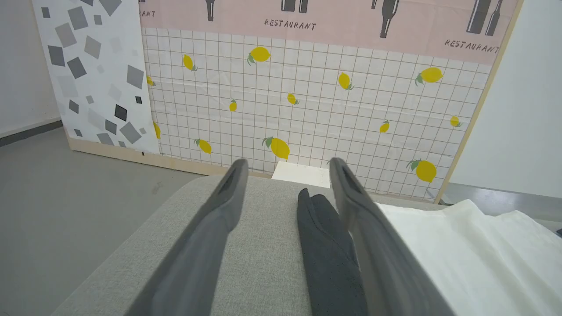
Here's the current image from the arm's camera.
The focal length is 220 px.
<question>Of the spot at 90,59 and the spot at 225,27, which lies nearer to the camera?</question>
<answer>the spot at 225,27</answer>
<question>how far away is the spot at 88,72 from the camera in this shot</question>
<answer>91.1 centimetres</answer>
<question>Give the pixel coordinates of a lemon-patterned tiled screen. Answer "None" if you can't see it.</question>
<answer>307,101</answer>
